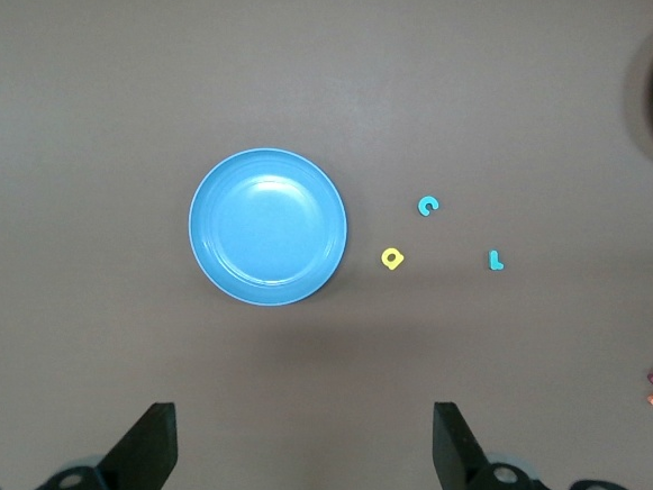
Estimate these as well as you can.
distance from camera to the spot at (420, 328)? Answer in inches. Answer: 22.7
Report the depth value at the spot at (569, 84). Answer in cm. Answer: 52.5
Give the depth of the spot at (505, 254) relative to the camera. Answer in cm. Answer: 55.9
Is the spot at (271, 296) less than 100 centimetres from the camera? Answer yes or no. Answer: Yes.
